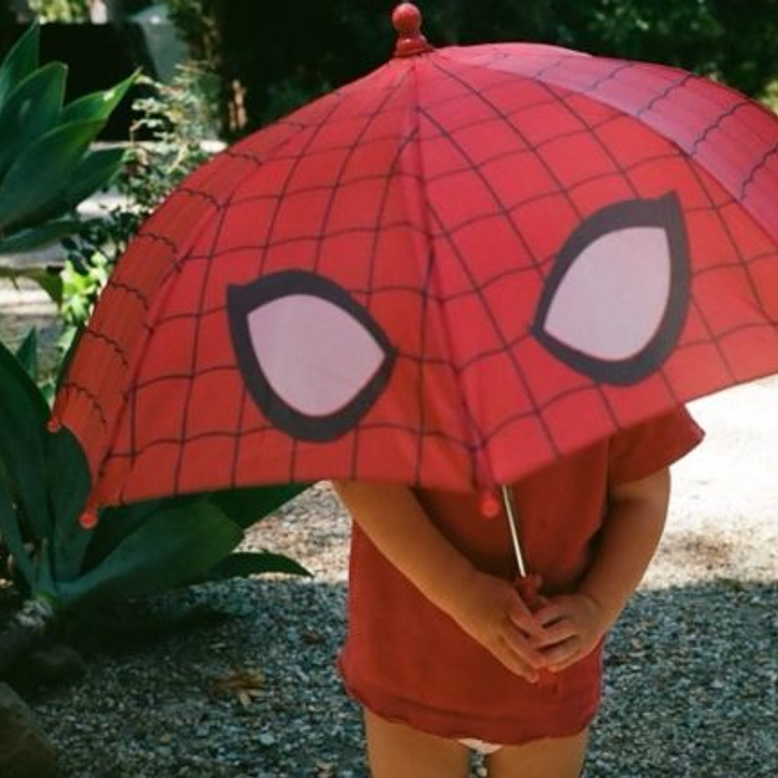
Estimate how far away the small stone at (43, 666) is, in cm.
307.0
